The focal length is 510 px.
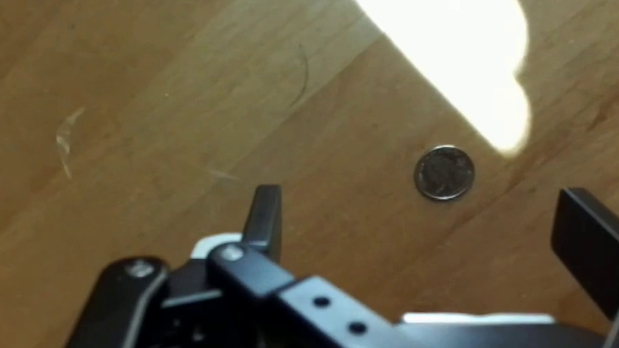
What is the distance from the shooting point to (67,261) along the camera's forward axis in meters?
0.238

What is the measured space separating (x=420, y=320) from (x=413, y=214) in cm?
12.2

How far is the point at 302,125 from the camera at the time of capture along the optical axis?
8.09 inches

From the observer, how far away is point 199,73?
0.200 metres

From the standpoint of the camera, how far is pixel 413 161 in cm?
20.9

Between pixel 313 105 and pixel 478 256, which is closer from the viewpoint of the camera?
pixel 313 105

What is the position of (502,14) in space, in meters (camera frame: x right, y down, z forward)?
(0.071, -0.059, 0.184)

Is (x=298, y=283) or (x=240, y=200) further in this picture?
(x=240, y=200)

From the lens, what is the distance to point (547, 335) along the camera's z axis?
9.3 cm

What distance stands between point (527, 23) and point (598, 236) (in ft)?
0.292

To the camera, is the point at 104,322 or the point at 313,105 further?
the point at 313,105

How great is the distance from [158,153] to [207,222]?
3.7 centimetres

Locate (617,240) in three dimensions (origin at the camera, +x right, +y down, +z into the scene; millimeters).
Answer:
(76, 16, 125)

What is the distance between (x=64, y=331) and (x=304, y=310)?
0.209m

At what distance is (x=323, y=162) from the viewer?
0.211m

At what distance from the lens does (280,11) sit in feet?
0.620

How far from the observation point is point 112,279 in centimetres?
10.6

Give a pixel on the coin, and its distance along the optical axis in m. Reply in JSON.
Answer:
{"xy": [443, 172], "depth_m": 0.210}
